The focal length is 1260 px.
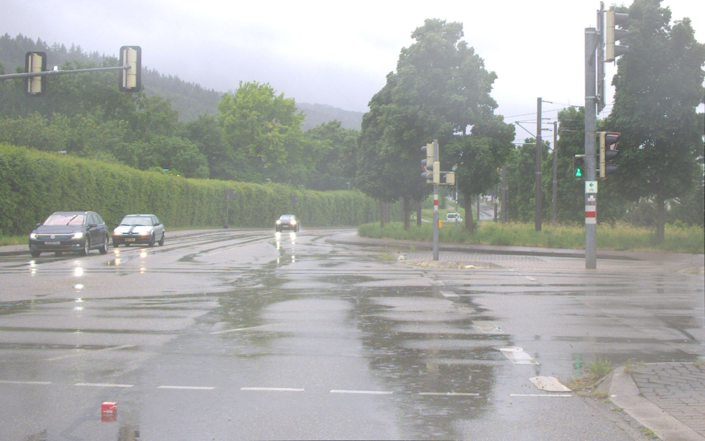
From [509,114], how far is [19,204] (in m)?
21.4

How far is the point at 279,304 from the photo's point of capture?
1899 cm

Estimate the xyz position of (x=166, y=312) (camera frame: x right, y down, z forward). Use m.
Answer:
(-2.52, 1.32, 17.25)

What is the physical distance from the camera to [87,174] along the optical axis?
6198 centimetres

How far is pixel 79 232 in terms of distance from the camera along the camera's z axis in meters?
40.7

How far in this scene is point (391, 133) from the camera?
64.0 meters

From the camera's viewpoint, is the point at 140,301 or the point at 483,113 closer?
the point at 140,301

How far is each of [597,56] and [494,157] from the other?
2028cm

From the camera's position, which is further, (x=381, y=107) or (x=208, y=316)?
(x=381, y=107)

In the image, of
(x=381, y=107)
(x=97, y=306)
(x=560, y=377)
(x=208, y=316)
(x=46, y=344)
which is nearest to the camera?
(x=560, y=377)

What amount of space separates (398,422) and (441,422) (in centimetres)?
30

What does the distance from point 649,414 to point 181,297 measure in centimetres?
1219

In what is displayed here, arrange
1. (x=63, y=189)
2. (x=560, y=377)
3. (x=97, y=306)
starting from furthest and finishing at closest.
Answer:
(x=63, y=189) → (x=97, y=306) → (x=560, y=377)

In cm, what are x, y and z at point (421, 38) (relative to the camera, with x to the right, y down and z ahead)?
(310, -765, 5461)

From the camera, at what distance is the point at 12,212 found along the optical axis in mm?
52120

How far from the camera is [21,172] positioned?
52.9 meters

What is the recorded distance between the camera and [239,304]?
62.3 ft

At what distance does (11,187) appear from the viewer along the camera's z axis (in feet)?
171

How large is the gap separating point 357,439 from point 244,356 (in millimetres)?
4278

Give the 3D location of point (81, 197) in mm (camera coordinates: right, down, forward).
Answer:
(-13127, -905, 61408)

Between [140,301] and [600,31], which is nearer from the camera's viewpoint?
[140,301]

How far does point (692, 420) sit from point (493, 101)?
45480 millimetres

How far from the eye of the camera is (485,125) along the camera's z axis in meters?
55.8
